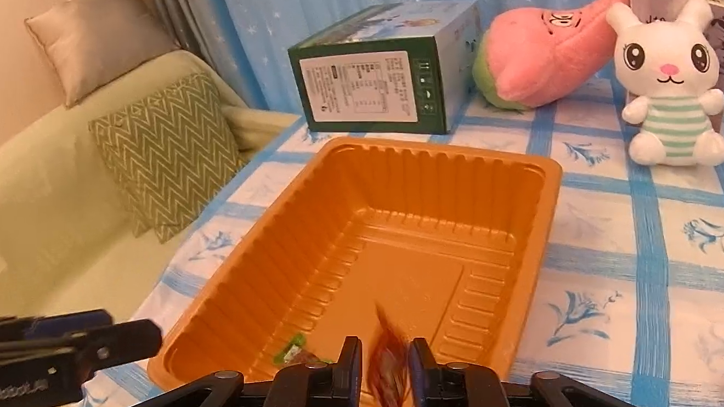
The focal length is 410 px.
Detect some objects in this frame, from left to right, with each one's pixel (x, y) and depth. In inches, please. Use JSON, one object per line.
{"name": "green zigzag pillow", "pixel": [170, 151], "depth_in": 40.0}
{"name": "green cardboard box", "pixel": [406, 67], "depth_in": 17.5}

